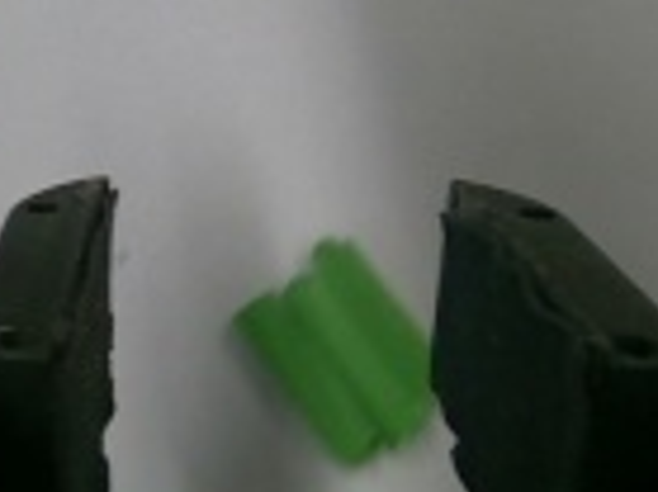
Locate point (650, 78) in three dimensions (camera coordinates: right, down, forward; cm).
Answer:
(4.7, -2.5, 16.0)

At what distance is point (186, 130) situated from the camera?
0.147 meters

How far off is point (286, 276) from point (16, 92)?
4.7 cm

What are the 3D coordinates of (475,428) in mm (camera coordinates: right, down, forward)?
(12, 16, 95)

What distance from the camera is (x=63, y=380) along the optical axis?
0.074m

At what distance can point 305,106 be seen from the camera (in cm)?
15.1

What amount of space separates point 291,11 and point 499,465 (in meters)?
0.086

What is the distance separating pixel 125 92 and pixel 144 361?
1.55 inches

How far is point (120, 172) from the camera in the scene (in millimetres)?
144

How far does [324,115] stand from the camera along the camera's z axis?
0.495 ft

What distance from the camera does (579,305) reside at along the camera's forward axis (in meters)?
0.080

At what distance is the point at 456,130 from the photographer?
0.154 metres

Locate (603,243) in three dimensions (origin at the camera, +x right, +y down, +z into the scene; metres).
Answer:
(0.038, -0.001, 0.153)

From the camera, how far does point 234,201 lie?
146 millimetres

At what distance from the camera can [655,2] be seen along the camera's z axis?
163mm

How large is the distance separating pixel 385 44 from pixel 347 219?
2.8 cm

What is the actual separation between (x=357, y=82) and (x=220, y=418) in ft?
0.173
